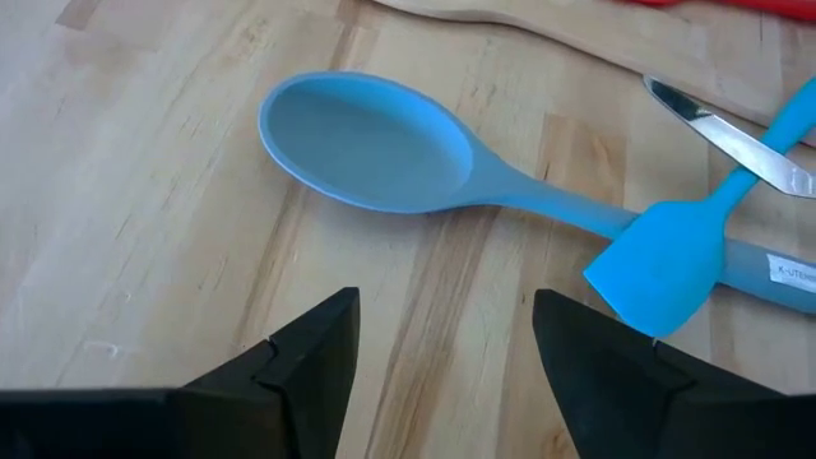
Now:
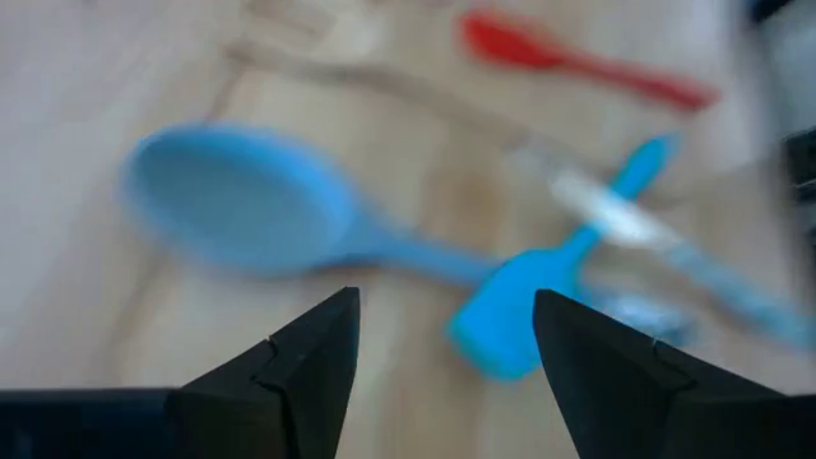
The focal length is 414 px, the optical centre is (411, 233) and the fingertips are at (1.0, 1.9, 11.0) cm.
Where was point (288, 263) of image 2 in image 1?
[412, 209]
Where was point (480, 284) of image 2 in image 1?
[609, 237]
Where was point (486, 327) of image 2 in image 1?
[616, 281]
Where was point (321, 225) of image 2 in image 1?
[443, 172]
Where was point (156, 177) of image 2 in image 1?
[287, 124]
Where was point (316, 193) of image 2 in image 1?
[437, 140]
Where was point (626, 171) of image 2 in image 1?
[781, 115]
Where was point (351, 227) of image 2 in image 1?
[472, 176]
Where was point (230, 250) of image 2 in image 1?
[357, 194]
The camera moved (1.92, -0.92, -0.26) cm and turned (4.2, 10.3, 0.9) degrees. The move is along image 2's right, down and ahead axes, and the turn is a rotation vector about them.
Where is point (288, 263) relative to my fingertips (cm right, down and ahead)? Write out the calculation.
Match in image 1: (412, 209)
Lens distortion: small
Corrected for the turn = (412, 209) rotated by (-4.2, -10.3, -0.9) degrees = (337, 240)
Disparity in x = 337 - 288 = 49 px
Pixels from centre = 337 - 411 = -74 px
Depth = (focal length * move right - pixels from centre * move ahead) / disparity = (414 * 1.92 - (-74) * (-0.26)) / 49 = (794.88 - 19.24) / 49 = 775.64 / 49 = 15.8 cm
Right of the camera = (x - centre x) * depth / focal length = (288 - 411) * 15.8 / 414 = -4.7 cm
Down from the camera = (y - centre y) * depth / focal length = (263 - 233) * 15.8 / 414 = 1.1 cm
Offset = (right, down, depth) - fingertips = (-4.7, 1.1, 15.8) - (1.0, 1.9, 11.0) = (-5.7, -0.8, 4.8) cm
Between the fingers? no
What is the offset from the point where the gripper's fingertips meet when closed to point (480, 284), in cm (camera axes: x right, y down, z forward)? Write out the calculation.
Match in image 1: (609, 237)
Lens distortion: small
Corrected for the turn = (609, 237) rotated by (-4.2, -10.3, -0.9) degrees = (525, 264)
Disparity in x = 525 - 480 = 45 px
Pixels from centre = 525 - 411 = 114 px
Depth = (focal length * move right - pixels from centre * move ahead) / disparity = (414 * 1.92 - 114 * (-0.26)) / 45 = (794.88 - (-29.64)) / 45 = 824.52 / 45 = 18.3 cm
Right of the camera = (x - centre x) * depth / focal length = (480 - 411) * 18.3 / 414 = 3.1 cm
Down from the camera = (y - centre y) * depth / focal length = (284 - 233) * 18.3 / 414 = 2.3 cm
Offset = (right, down, depth) - fingertips = (3.1, 2.3, 18.3) - (1.0, 1.9, 11.0) = (2.1, 0.4, 7.3) cm
Between the fingers? no
